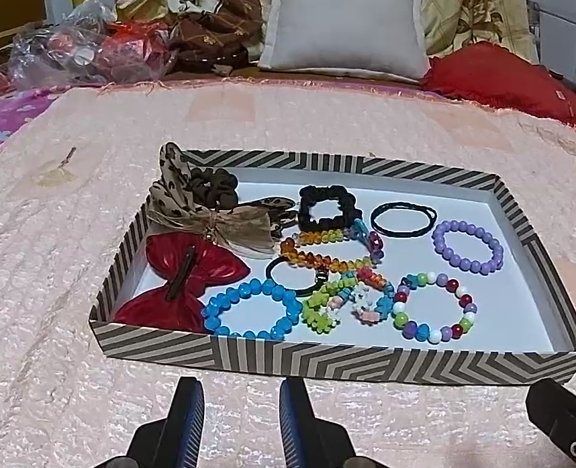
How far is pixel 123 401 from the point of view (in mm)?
219

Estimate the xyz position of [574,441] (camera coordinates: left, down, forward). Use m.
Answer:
(-0.101, 0.065, 0.102)

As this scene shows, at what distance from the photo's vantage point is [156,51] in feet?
2.842

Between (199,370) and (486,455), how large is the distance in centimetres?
18.5

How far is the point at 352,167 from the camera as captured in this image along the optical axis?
39.7 cm

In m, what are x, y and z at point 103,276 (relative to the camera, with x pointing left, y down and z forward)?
(0.146, 0.032, 0.302)

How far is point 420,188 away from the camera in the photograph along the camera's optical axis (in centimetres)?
40.2

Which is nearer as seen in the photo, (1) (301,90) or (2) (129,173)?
(2) (129,173)

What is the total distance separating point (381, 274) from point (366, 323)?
53 mm

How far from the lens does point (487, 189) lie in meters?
0.396

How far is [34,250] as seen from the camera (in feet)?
1.085

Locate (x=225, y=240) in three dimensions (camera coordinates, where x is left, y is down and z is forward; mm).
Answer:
(51, 5, 332)

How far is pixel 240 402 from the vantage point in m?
0.224

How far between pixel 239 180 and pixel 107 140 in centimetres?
23.3

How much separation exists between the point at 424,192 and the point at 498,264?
113 mm

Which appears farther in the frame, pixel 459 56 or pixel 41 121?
pixel 459 56

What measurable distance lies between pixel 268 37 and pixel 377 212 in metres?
0.725

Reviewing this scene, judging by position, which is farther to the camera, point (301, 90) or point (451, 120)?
point (301, 90)

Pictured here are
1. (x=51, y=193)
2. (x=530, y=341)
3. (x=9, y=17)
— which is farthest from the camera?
(x=9, y=17)

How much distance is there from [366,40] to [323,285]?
790 mm

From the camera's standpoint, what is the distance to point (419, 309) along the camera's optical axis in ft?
0.942

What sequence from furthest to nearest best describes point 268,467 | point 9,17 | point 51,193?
point 9,17
point 51,193
point 268,467

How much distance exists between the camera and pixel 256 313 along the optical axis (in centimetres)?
27.8
